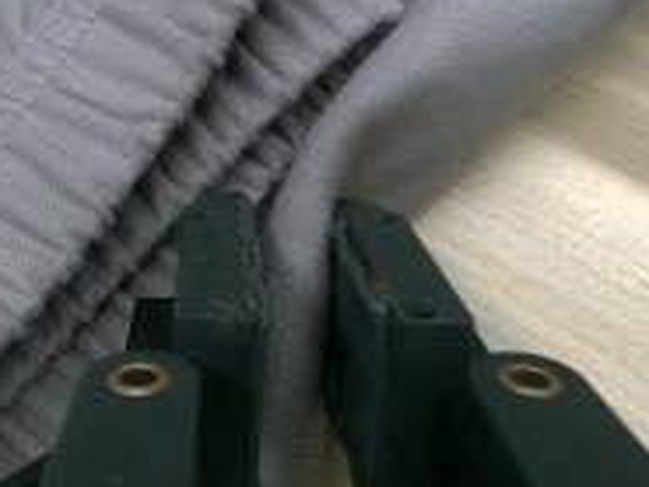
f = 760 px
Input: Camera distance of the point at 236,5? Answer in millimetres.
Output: Around 86 millimetres.
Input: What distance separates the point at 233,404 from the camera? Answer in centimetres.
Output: 8 centimetres, roughly.
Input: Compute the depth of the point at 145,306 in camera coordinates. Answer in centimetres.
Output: Around 9 centimetres.
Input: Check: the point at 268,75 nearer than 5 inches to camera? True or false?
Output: True
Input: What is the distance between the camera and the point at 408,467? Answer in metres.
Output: Approximately 0.08 metres.
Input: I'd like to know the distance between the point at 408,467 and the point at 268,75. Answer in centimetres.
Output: I get 5 centimetres.
